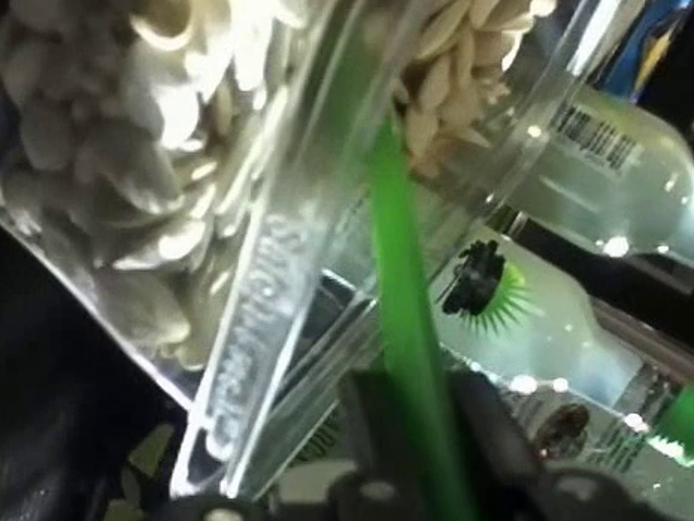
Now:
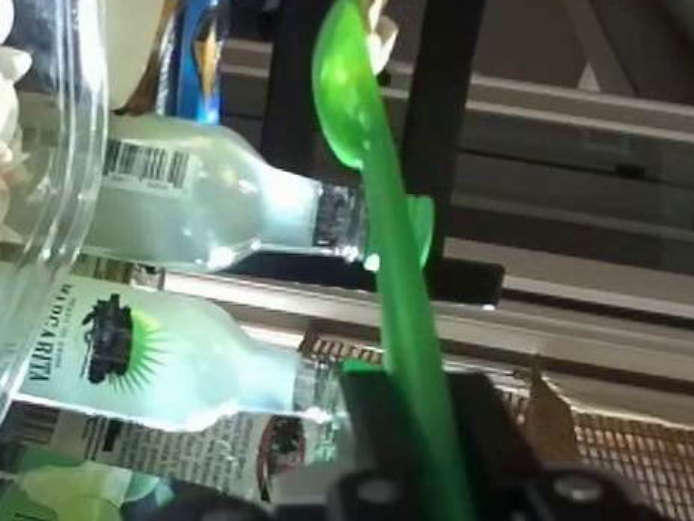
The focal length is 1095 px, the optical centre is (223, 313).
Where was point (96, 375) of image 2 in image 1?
[450, 306]
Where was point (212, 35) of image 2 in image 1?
[668, 34]
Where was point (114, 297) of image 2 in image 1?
[492, 244]
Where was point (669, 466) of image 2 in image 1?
out of view
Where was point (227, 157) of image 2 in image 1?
[668, 157]
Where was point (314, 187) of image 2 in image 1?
out of view
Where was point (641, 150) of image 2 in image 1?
out of view
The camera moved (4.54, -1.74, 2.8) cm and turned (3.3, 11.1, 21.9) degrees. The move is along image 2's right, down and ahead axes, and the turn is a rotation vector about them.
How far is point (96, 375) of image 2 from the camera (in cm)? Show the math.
In image 1: (450, 306)
Lens distortion: small
Corrected for the turn = (450, 306) rotated by (-3.3, -11.1, -21.9) degrees = (233, 324)
Shift in x = 233 − 96 = 137 px
Pixels from centre = 233 − 223 = 10 px
Depth = (focal length × move right − pixels from centre × move ahead) / shift = (1095 × 4.54 − 10 × 2.8) / 137 = (4971.3 − 28) / 137 = 4943.3 / 137 = 36.1 cm
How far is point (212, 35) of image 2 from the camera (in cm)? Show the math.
In image 1: (668, 34)
Lens distortion: small
Corrected for the turn = (668, 34) rotated by (-3.3, -11.1, -21.9) degrees = (323, 13)
Shift in x = 323 − 212 = 111 px
Pixels from centre = 323 − 223 = 100 px
Depth = (focal length × move right − pixels from centre × move ahead) / shift = (1095 × 4.54 − 100 × 2.8) / 111 = (4971.3 − 280) / 111 = 4691.3 / 111 = 42.3 cm
